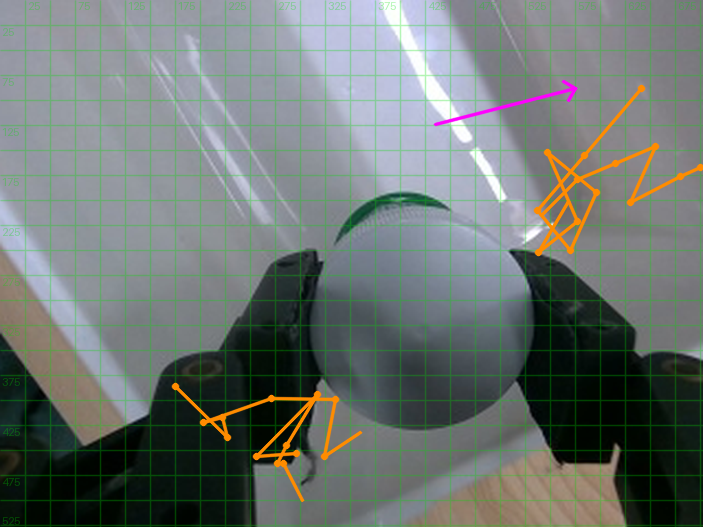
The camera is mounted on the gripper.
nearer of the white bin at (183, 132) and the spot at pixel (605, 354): The spot at pixel (605, 354)
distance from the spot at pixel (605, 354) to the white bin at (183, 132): 21 centimetres
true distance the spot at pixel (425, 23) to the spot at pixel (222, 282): 15 centimetres
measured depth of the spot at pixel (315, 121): 22 centimetres
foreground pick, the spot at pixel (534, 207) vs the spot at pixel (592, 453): The spot at pixel (592, 453)
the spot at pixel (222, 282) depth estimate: 23 centimetres
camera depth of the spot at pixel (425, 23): 21 centimetres
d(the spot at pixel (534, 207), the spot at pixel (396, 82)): 9 centimetres
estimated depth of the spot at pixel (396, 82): 22 centimetres
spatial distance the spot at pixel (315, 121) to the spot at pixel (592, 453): 19 centimetres
